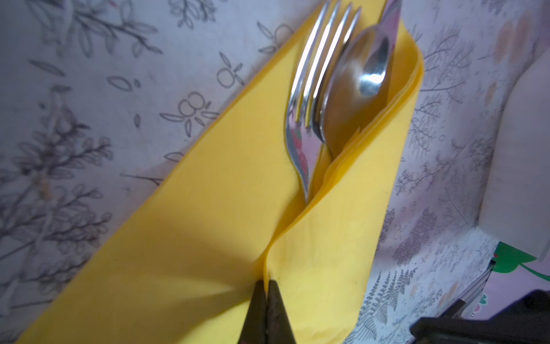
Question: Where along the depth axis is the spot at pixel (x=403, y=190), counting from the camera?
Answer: 15.1 cm.

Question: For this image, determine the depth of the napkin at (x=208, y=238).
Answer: 7.5 cm.

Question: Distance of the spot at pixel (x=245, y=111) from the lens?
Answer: 6.9 cm.

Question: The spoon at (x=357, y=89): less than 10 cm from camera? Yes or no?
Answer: Yes.

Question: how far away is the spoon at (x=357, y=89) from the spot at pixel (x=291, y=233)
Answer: 6.7 cm.

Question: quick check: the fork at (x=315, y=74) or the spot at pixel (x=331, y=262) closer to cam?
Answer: The fork at (x=315, y=74).

